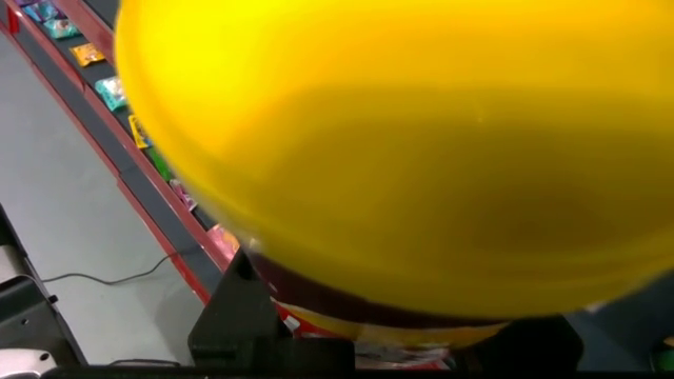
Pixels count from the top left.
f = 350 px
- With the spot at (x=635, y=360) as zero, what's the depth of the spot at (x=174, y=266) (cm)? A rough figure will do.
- 91 centimetres
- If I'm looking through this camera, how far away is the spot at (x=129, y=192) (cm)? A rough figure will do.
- 131 centimetres
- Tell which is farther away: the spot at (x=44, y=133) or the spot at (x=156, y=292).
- the spot at (x=44, y=133)
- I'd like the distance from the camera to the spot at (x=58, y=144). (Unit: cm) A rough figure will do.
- 144 centimetres
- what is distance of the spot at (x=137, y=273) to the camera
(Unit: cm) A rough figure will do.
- 120 centimetres
